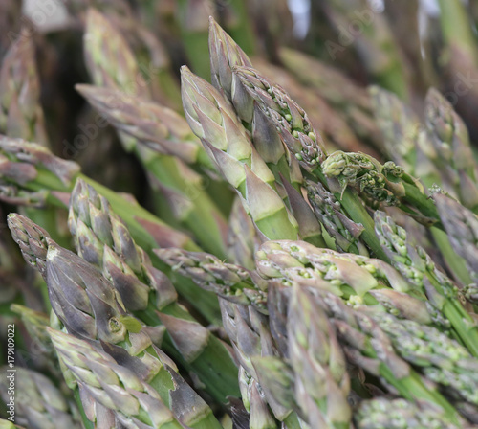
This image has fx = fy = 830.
Relative to the camera, the asparagus spear at 161,167 sits at a depth of 255mm.
Measured from the camera, the point at 470,293 is 182mm away.
From the lens, the point at 165,294 is about 201mm away.
